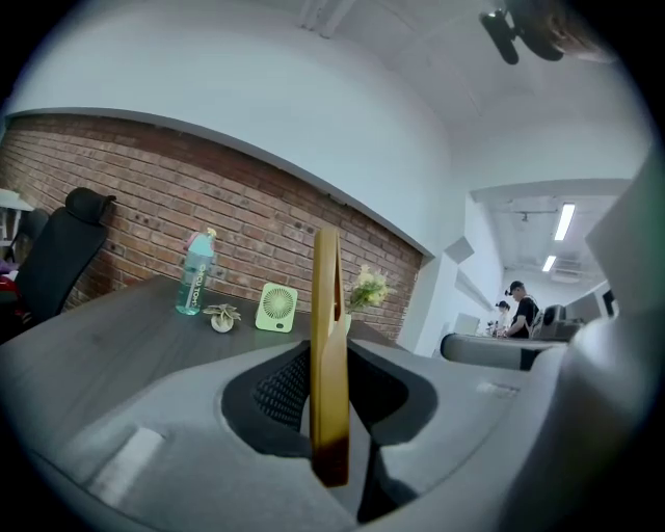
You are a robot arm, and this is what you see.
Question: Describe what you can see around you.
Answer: A dark table stands by a red brick wall, with a teal bottle, a small succulent-like plant, a light green fan and some pale yellow flowers on it. A tall golden object is upright between the dark gripper parts in front of me. There is a black office chair on the left, and people in dark clothes are in a bright room in the background on the right.

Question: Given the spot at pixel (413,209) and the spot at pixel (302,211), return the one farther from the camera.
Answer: the spot at pixel (413,209)

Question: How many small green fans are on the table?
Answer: Just one

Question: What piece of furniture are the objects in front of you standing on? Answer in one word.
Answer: Table

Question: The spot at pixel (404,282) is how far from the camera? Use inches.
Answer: 48.7 inches

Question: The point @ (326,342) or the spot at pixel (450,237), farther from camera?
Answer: the spot at pixel (450,237)

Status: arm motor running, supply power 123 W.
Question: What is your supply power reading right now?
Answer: 123 W

